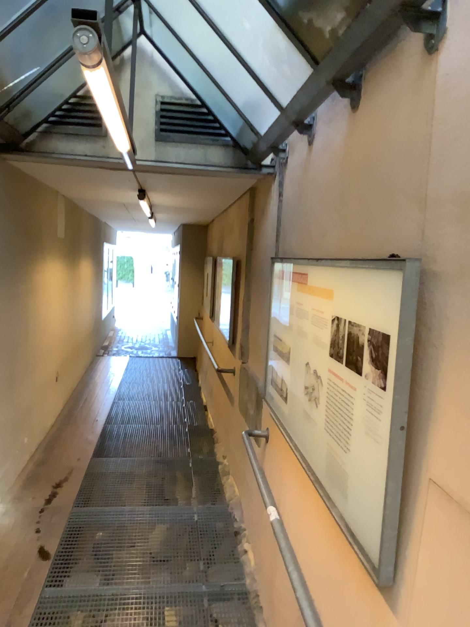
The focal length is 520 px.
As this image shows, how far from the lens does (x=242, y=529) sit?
3.85 m

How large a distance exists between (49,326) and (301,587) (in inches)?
151

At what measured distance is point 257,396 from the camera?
400 centimetres

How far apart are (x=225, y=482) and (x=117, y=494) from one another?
36.2 inches

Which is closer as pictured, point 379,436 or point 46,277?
point 379,436

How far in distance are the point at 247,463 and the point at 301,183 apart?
2.33m

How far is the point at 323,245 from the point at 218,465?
3101 millimetres

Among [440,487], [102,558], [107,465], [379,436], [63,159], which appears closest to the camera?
[440,487]

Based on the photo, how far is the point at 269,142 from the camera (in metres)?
3.02

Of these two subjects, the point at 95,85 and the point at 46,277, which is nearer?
the point at 95,85

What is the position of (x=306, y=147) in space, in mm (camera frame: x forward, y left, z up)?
(2584, -349, 821)

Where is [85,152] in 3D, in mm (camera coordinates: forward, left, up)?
(3646, 1058, 1124)

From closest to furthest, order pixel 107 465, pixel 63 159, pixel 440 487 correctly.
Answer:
pixel 440 487, pixel 63 159, pixel 107 465

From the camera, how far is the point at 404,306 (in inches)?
53.6

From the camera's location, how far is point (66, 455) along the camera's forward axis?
4.76 meters

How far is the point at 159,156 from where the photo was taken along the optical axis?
3.70 metres

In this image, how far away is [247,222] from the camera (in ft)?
15.9

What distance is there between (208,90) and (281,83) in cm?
112

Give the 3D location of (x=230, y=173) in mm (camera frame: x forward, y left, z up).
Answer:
(3795, 43, 1009)

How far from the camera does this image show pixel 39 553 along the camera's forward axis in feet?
10.9

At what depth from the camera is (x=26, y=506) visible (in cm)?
387

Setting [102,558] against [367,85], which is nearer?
[367,85]

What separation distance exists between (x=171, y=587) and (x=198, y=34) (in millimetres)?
3136
